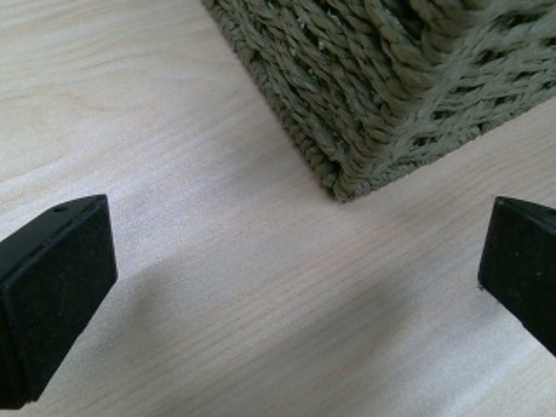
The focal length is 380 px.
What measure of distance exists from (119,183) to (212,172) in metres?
0.03

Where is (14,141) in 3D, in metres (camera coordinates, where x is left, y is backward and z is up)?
(0.086, -0.120, 0.022)

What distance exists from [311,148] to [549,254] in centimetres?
7.0

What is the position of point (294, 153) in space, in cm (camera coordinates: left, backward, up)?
(-0.6, -13.0, 1.9)

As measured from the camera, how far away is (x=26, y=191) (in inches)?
4.50

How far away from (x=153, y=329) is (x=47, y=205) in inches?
1.99

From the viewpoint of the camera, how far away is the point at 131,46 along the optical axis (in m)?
0.14

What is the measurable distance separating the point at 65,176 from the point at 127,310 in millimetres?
48

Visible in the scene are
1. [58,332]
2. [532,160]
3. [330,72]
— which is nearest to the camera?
[58,332]

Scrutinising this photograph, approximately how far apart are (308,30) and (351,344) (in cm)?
8.7

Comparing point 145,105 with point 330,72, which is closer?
point 330,72

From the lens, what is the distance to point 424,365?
108 mm

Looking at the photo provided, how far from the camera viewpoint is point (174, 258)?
0.11 meters

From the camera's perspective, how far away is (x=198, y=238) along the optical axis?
0.12m

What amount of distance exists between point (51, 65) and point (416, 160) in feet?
0.43

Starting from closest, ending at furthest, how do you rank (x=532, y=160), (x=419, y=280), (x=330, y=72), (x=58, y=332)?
1. (x=58, y=332)
2. (x=330, y=72)
3. (x=419, y=280)
4. (x=532, y=160)

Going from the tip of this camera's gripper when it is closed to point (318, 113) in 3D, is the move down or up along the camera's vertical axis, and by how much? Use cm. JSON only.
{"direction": "up", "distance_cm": 3.1}

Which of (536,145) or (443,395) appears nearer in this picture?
(443,395)

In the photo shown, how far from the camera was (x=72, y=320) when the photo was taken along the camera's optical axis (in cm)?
7.0

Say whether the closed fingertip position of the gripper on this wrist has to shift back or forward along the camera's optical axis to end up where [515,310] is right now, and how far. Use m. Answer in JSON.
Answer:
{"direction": "back", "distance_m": 0.030}

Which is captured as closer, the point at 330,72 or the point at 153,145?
the point at 330,72

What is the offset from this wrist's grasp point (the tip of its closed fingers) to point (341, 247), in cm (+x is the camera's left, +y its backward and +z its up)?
(-1.2, -0.7, -1.0)

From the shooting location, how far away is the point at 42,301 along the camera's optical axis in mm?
62

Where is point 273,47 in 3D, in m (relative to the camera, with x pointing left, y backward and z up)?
(0.001, -0.118, 0.050)

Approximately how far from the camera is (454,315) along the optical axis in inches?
4.52

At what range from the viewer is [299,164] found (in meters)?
0.13

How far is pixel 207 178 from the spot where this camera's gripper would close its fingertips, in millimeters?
35
